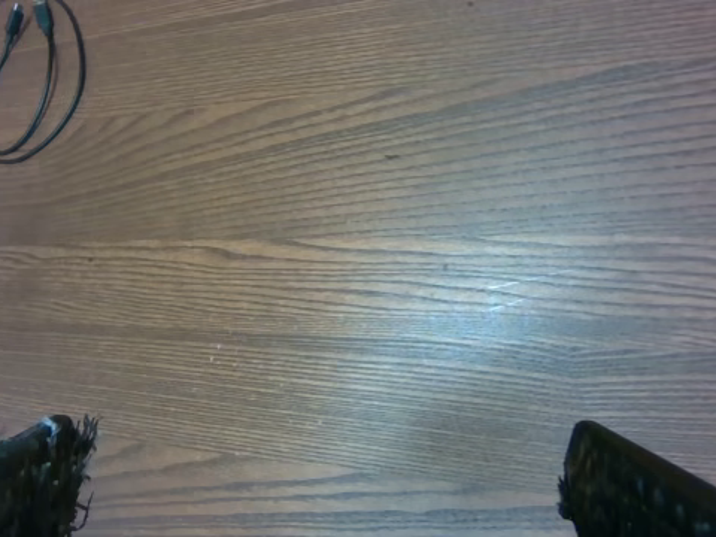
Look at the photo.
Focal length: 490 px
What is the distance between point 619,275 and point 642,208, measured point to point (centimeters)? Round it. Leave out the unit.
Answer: 5
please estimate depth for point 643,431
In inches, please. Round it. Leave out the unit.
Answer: 12
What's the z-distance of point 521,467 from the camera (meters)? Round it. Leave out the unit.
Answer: 0.31
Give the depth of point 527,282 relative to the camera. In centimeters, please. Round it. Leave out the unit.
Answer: 33
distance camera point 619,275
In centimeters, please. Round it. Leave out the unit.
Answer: 31
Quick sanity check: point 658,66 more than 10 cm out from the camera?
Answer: yes
